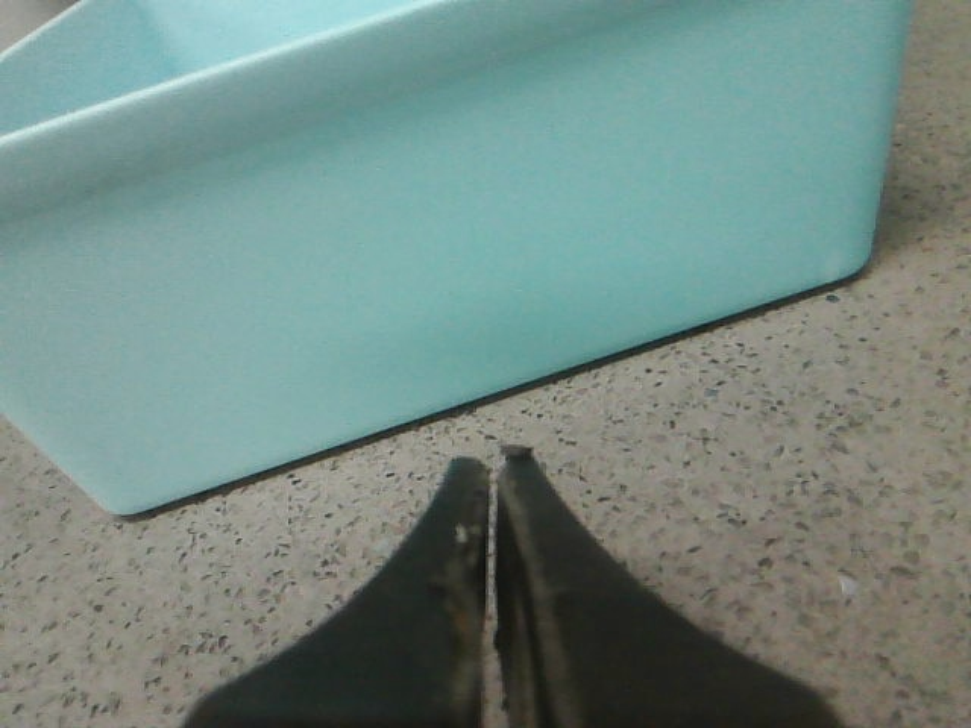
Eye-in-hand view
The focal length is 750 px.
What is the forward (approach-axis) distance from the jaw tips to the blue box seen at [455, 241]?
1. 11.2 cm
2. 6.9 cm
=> 2. 6.9 cm
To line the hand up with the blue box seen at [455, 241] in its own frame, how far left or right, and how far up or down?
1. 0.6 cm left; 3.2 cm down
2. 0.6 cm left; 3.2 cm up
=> 2. 0.6 cm left; 3.2 cm up
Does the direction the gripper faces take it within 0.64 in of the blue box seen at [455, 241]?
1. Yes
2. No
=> 2. No
